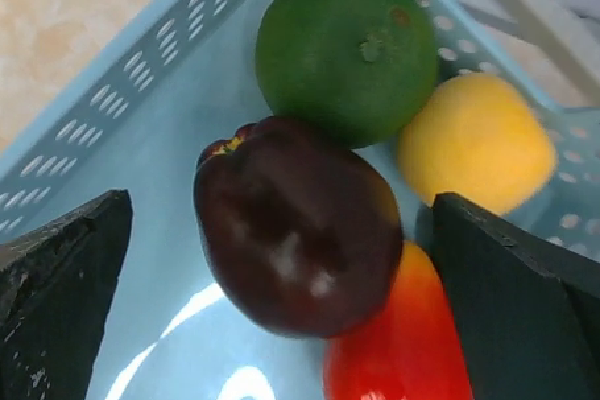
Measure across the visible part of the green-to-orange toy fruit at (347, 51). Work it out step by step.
Physical size ≈ 7.5 cm
Endpoints: (264, 13), (432, 90)
Size in the image = √((432 - 264)² + (90 - 13)²) = 185 px
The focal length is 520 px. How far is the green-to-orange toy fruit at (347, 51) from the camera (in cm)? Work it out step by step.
Distance = focal length · physical size / size in the image = 520 · 7.5 / 185 = 21.1 cm
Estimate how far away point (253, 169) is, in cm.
17.7
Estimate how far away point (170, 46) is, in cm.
19.5
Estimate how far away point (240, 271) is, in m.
0.175
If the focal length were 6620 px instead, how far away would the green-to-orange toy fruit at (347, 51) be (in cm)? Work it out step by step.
Distance = focal length · physical size / size in the image = 6620 · 7.5 / 185 = 268.4 cm
